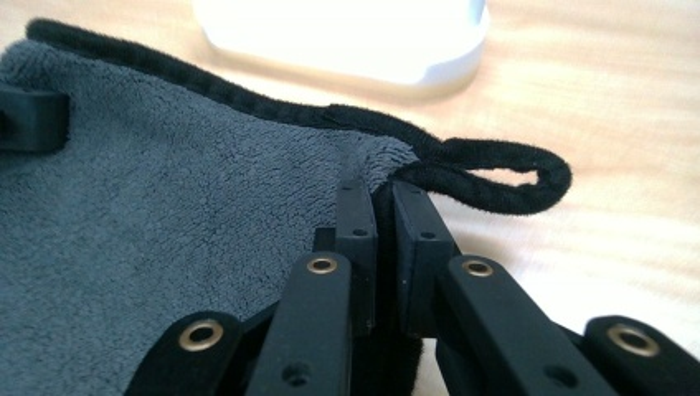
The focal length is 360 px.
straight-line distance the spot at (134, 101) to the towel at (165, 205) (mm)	40
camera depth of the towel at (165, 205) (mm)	133
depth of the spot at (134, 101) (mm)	131
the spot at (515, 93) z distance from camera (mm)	180
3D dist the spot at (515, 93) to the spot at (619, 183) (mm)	64
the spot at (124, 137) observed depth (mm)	139
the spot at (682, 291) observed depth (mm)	121
